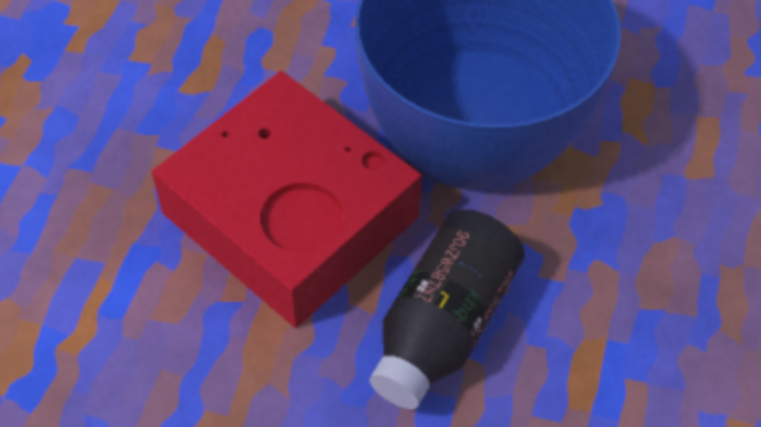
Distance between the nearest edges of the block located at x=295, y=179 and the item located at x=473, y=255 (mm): 24 mm
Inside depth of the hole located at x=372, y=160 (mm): 5 mm
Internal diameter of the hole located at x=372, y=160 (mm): 14 mm
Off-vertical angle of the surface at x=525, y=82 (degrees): 89°
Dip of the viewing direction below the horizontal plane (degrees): 56°
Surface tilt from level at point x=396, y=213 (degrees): 89°
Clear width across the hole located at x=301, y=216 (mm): 48 mm
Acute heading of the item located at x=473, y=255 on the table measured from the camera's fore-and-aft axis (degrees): 28°
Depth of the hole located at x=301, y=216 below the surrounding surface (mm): 7 mm
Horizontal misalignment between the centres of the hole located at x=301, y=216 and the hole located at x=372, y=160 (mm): 58 mm
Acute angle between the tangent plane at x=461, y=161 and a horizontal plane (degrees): 79°
